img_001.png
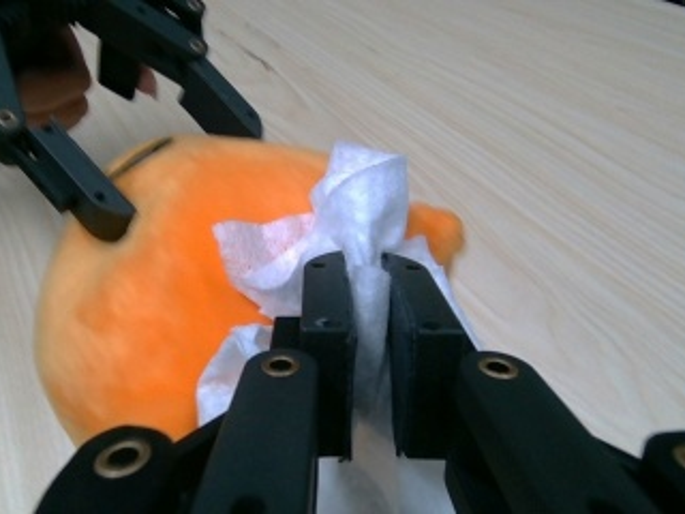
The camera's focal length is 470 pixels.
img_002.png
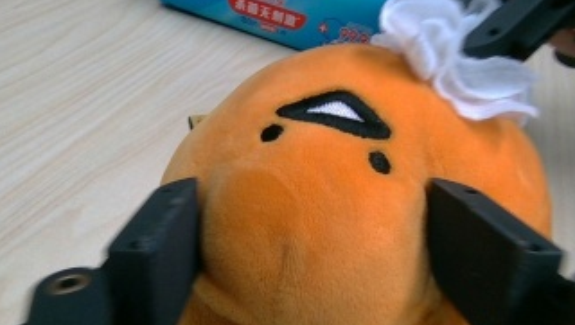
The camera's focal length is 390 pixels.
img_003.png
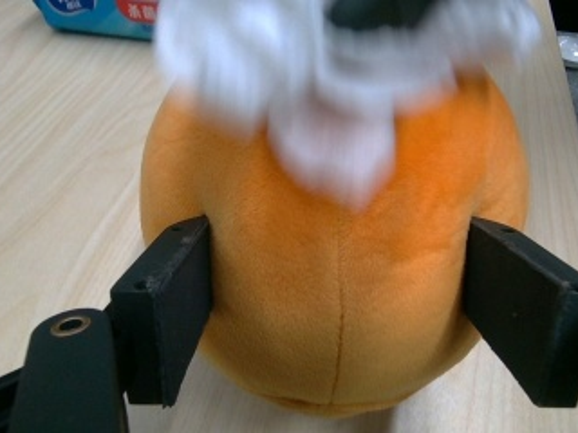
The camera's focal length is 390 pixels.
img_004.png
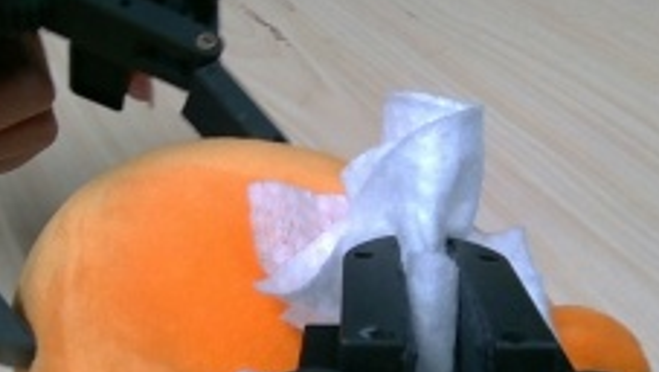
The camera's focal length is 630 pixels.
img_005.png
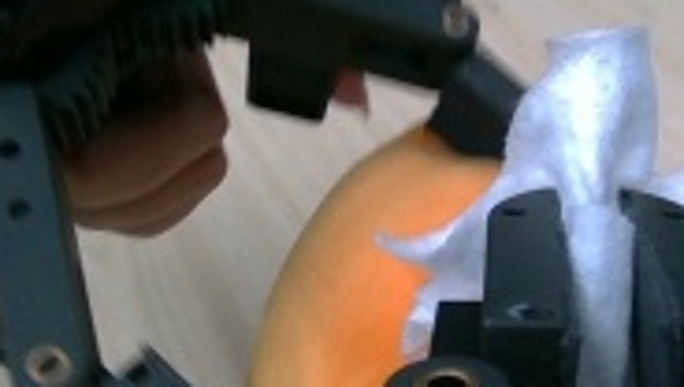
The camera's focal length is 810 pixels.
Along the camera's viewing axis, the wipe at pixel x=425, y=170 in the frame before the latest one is 10 centimeters out.
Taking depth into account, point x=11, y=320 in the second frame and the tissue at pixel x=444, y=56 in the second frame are 17 centimeters apart.
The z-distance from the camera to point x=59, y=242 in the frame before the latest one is 13 centimeters.
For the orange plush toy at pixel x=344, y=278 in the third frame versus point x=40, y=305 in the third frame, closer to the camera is the orange plush toy at pixel x=344, y=278 in the third frame.
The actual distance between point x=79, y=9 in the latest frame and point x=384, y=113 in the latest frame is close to 24 centimeters.
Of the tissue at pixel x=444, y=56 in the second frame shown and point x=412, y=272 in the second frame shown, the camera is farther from the tissue at pixel x=444, y=56 in the second frame shown.
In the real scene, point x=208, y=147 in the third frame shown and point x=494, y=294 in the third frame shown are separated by 7 centimeters, point to point.
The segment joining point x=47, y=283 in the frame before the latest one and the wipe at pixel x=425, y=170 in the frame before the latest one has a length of 8 centimeters.
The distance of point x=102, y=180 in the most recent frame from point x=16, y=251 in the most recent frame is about 5 centimeters.
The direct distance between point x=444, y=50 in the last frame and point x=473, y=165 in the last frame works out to 2 centimeters.
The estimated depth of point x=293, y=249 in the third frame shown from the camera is 8 centimeters.
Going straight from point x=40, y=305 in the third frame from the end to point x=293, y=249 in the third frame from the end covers 14 centimeters.
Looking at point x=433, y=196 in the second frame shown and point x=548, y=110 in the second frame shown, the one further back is point x=548, y=110 in the second frame shown.
